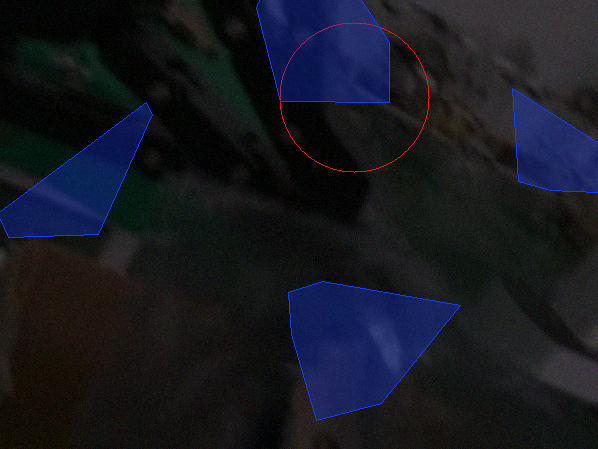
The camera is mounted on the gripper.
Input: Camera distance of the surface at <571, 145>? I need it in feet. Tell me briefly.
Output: About 19.9 ft from the camera.
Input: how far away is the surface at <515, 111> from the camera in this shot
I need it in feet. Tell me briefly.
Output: Around 19.8 ft.
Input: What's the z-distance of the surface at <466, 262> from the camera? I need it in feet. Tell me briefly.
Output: The surface at <466, 262> sits about 13.9 ft away.
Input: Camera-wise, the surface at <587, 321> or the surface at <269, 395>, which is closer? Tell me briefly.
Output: The surface at <269, 395> is in front.
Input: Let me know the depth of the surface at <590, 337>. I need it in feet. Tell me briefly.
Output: 9.8 ft.
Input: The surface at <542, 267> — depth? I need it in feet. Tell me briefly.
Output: Around 15.9 ft.
